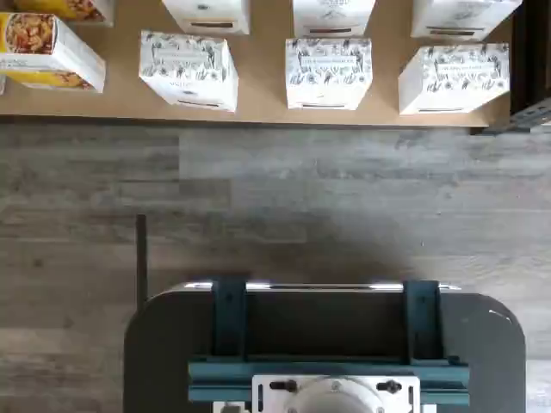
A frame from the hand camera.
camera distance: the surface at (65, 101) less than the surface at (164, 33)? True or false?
False
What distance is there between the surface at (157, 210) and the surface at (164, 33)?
0.358 m
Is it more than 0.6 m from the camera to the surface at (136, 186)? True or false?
True
